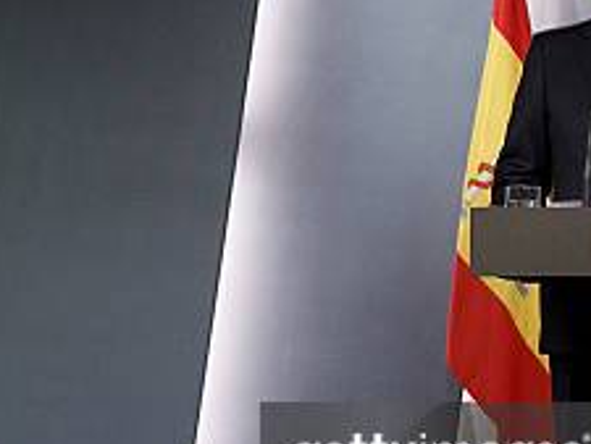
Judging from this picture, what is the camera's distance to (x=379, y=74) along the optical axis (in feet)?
47.1

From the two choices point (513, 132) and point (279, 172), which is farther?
point (279, 172)

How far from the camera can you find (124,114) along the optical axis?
562 inches

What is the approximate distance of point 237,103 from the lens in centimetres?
1407

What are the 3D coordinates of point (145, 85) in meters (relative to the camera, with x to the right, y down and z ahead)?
(-0.46, -0.42, 14.28)

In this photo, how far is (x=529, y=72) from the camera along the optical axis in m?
10.5

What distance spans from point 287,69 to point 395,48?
371 mm

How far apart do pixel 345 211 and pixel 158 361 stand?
799 millimetres

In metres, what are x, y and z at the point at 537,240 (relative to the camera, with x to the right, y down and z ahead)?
(0.47, 0.04, 9.05)

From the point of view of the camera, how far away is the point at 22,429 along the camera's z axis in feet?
46.0

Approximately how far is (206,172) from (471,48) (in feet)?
2.97

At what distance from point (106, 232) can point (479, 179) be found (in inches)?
62.0

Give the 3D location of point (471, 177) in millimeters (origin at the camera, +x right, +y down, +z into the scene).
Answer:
(493, -125, 13103)

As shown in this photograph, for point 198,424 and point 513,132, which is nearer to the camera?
point 513,132

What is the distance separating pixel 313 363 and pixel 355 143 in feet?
2.27

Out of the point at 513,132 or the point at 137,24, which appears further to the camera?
the point at 137,24

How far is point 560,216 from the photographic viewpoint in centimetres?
904

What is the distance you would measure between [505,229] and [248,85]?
537cm

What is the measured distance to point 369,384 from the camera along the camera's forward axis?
14106 mm

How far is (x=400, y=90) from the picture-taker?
14306mm

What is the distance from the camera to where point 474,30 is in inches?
561
